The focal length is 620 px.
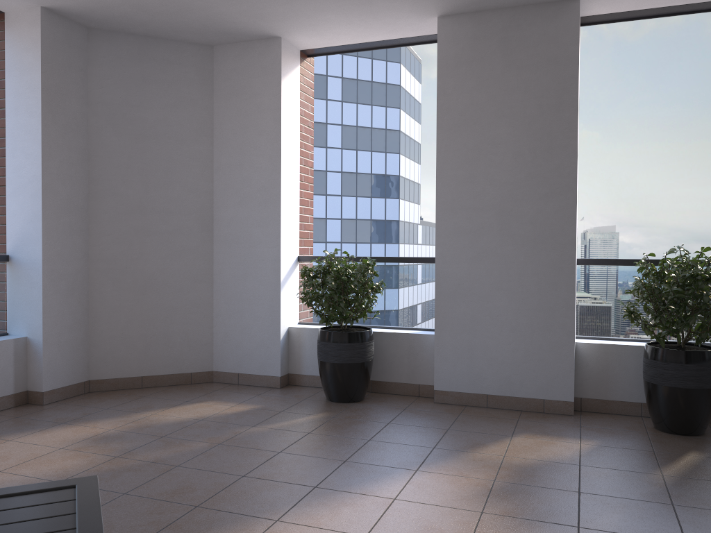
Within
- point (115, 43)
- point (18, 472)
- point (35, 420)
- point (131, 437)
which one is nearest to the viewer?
point (18, 472)

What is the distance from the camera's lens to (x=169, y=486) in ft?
9.77

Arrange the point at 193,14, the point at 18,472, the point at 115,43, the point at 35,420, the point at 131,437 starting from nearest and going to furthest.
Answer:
the point at 18,472, the point at 131,437, the point at 35,420, the point at 193,14, the point at 115,43

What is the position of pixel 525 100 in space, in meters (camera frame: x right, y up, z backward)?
(1.21, 1.18, -4.39)

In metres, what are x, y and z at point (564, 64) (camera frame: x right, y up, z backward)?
(1.46, 1.41, -4.29)

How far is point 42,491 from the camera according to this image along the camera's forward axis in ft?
5.64

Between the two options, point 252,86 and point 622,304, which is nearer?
point 622,304

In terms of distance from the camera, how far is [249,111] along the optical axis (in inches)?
203

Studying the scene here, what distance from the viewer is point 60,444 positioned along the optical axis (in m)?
3.62

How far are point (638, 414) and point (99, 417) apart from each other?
3731 mm

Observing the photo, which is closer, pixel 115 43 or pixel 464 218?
pixel 464 218

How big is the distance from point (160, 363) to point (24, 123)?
2117 millimetres

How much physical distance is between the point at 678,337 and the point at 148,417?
3.52m

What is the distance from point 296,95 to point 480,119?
1691mm

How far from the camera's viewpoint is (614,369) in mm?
4360

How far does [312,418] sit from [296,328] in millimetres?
1143

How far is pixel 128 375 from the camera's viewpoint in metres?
5.06

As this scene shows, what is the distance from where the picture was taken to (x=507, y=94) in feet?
14.5

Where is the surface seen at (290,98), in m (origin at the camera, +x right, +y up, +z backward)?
(-0.55, 1.43, -5.22)

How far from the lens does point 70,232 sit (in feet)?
15.5

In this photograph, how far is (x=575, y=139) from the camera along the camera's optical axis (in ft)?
14.0

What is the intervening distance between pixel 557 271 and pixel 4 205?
4085mm

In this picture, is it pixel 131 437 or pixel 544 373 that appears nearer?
pixel 131 437
